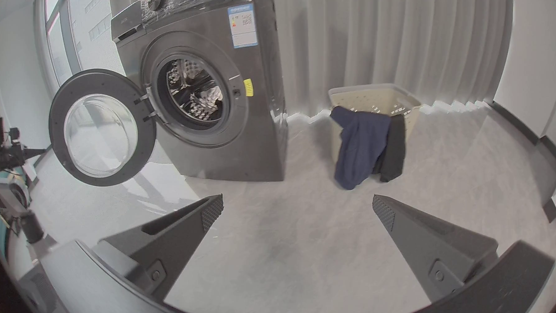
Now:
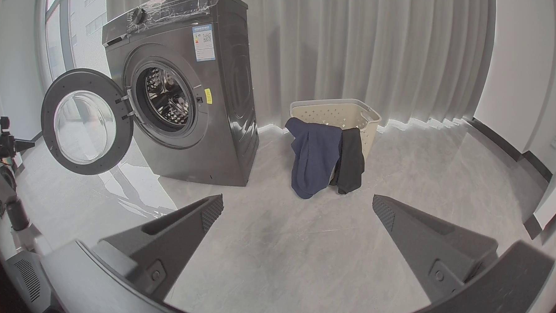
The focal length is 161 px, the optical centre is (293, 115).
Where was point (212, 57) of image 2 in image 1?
[254, 42]
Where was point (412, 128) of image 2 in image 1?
[437, 112]
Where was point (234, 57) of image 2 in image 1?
[270, 43]
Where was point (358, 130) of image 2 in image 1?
[402, 116]
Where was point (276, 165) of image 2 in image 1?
[311, 156]
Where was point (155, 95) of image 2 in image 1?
[176, 91]
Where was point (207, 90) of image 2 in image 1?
[247, 80]
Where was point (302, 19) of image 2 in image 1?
[328, 1]
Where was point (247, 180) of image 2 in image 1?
[284, 174]
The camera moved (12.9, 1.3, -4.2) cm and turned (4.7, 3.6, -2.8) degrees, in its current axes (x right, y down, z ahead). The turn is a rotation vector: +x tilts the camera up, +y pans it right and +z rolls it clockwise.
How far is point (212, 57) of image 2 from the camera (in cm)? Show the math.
Match in image 1: (254, 42)
Lens distortion: too large to triangulate
Depth ≈ 45.5 cm
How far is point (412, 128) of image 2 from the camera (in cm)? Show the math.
Match in image 1: (437, 112)
Lens distortion: too large to triangulate
Depth ≈ 120.8 cm
